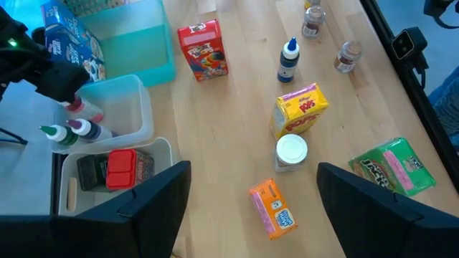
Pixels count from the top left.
How far forward is the white cap at (x=290, y=146), measured from the fingertips along where the gripper points?
Answer: around 8.6 inches
tcp to the red-lidded container at (x=131, y=164) along the approach axis, how far
Answer: around 9.7 inches
how far left right up down to get on the orange box at (x=268, y=200)
Answer: 1.5 inches to the right and 5.3 inches down
Relative to where the hand is now, is the red-lidded container at (x=131, y=164) left or right?
Answer: left
Compute the distance along the gripper's forward axis from the finger tips to the orange box at (x=268, y=200).
Answer: around 6.3 inches
What is the distance between the camera and the yellow box at (x=300, y=106)?
Answer: around 13.4 inches
does the gripper need to shift right to line up with the yellow box at (x=300, y=106)
Answer: yes
Lateral shift needed to align the end effector with the white cap at (x=290, y=146)?
Answer: 3.0 inches to the right
